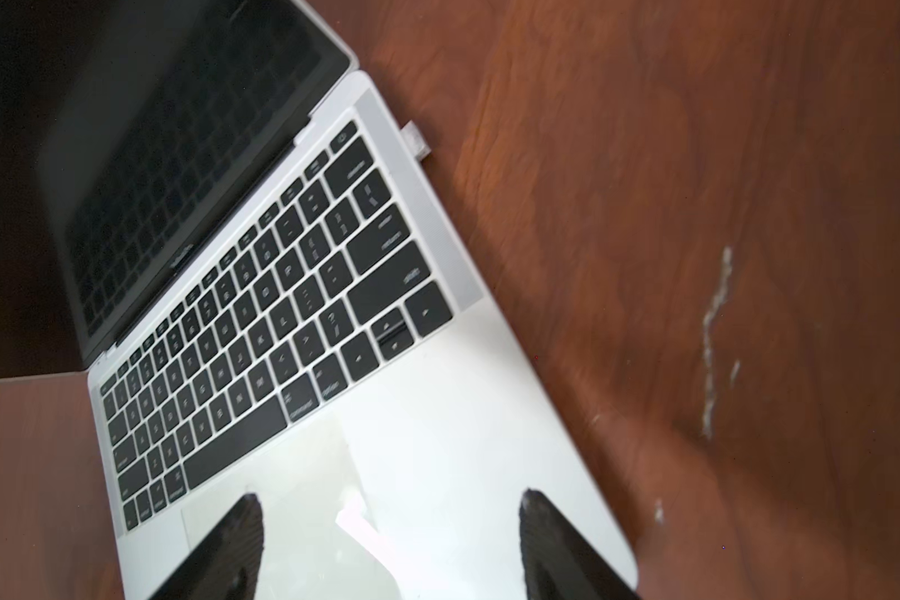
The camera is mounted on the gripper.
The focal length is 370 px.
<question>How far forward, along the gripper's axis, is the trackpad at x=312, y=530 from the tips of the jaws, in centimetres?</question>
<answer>Close to 5.1 centimetres.</answer>
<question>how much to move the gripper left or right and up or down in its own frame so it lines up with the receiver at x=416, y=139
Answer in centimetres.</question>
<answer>It's 0.8 centimetres right and 7.4 centimetres up.</answer>
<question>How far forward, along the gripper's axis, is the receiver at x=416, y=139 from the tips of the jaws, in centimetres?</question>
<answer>Close to 11.3 centimetres.</answer>
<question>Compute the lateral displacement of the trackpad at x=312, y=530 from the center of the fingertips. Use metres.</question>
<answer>Approximately 0.040 metres left.</answer>
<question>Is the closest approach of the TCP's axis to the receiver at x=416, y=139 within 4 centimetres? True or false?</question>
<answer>False</answer>
